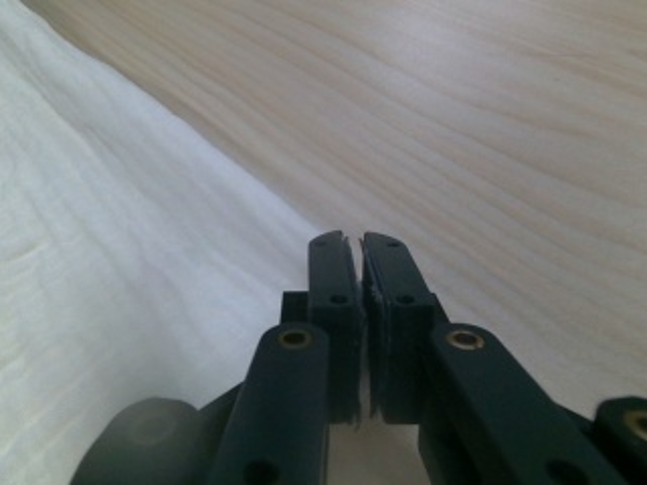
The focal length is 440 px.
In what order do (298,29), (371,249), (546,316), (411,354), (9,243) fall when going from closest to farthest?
(411,354) → (371,249) → (546,316) → (9,243) → (298,29)

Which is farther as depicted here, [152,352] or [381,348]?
[152,352]

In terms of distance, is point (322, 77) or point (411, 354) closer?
point (411, 354)

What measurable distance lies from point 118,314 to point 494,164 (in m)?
0.127

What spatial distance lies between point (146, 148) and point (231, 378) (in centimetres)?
11.0

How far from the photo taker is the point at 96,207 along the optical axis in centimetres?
15.9

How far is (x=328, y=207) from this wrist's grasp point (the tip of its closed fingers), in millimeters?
41

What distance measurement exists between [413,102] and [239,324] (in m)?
0.109

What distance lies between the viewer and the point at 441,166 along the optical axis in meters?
0.151

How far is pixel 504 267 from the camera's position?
5.08 inches

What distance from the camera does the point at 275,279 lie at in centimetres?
12.1

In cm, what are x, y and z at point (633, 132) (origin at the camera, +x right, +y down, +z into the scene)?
(10.3, -3.7, 14.7)

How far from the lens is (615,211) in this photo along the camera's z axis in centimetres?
13.3

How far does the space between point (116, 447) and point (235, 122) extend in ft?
0.482

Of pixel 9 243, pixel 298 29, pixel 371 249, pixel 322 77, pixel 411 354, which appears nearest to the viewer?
pixel 411 354

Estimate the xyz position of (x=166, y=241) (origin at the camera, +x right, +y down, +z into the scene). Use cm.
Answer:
(-5.1, 0.0, 14.1)

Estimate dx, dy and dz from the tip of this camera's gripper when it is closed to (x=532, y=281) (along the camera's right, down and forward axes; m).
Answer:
(0.053, 0.005, 0.013)

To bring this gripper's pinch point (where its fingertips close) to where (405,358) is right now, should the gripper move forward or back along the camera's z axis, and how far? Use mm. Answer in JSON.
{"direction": "back", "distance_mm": 38}

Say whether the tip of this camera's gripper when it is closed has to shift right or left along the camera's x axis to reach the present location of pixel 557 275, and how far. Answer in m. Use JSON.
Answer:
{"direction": "right", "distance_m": 0.060}

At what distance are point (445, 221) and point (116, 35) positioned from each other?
0.199 meters

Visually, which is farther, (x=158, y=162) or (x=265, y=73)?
(x=265, y=73)

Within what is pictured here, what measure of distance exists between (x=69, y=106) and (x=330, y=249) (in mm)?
166

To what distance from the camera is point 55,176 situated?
171mm

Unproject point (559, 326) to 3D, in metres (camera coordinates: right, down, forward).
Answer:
(0.063, 0.022, 0.118)

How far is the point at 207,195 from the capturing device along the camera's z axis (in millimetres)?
153

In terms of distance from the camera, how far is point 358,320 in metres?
0.075

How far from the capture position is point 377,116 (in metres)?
0.168
